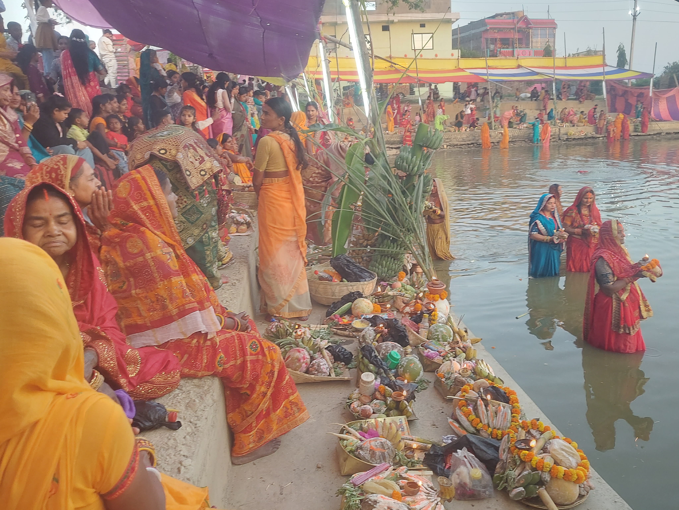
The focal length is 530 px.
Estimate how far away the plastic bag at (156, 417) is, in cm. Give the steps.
Opposite edges: (132, 422), (181, 425)
Actual span ≈ 16.5 cm
Span in the image = √((181 - 132)² + (425 - 422)²) = 49 px
Depth = focal length · actual span / span in the image = 530 · 16.5 / 49 = 178.5 cm
